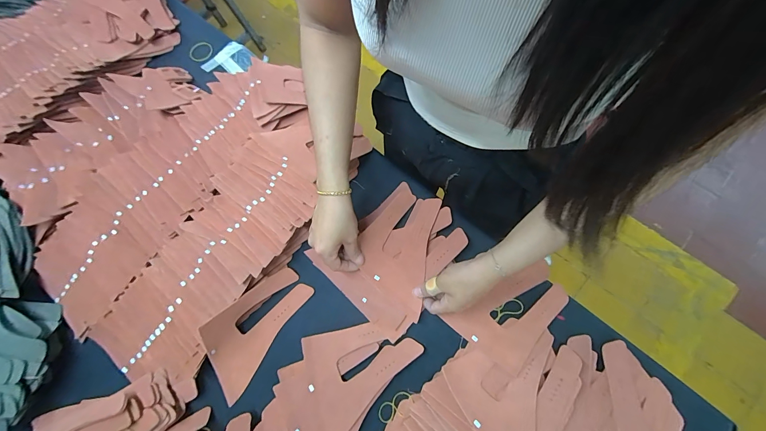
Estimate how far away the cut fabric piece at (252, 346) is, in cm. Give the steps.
Edges: (311, 287), (227, 404)
Real span ≈ 20.8 cm
Apparent span = √((311 - 227)² + (404 - 287)²) = 144 px
Focal length ≈ 320 px
Distance from the camera = focal length · real span / apparent span = 320 · 20.8 / 144 = 46.2 cm
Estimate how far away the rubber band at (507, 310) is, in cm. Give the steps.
Edges: (494, 319), (523, 303)
Real span ≈ 4.9 cm
Apparent span = √((523 - 494)² + (319 - 303)²) = 33 px
Distance from the camera = focal length · real span / apparent span = 320 · 4.9 / 33 = 47.5 cm
